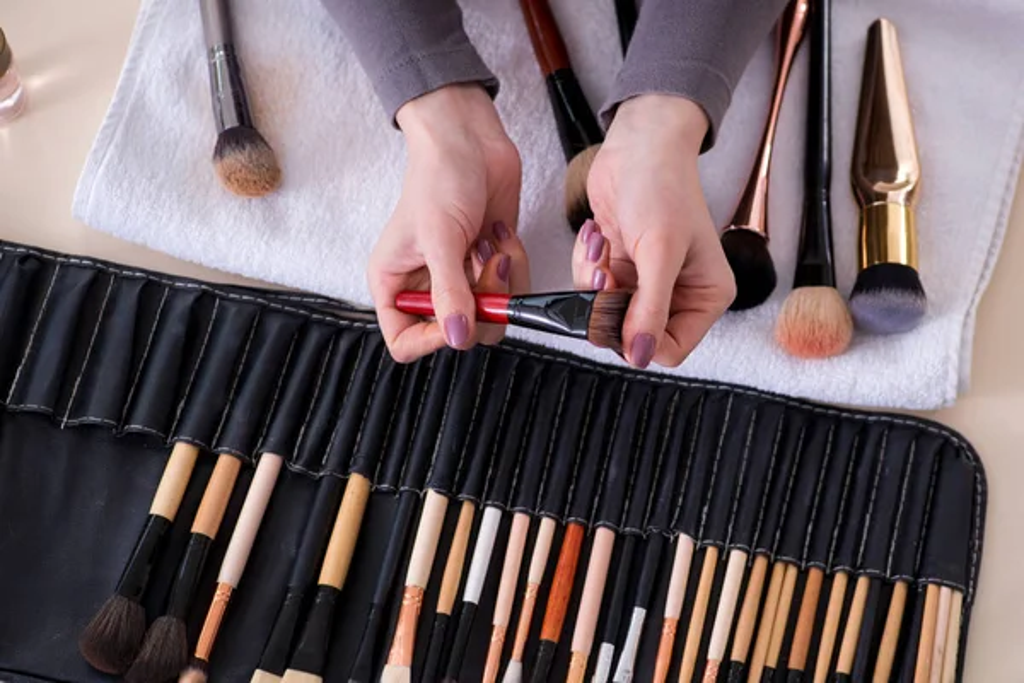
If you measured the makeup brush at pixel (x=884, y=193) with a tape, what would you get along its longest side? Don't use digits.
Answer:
Sixteen centimetres
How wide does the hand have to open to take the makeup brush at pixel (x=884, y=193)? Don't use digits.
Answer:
Three centimetres
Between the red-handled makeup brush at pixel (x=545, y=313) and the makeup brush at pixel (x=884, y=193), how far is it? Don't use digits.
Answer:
Twenty-four centimetres
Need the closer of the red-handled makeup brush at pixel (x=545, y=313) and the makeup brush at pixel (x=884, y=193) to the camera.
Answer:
The red-handled makeup brush
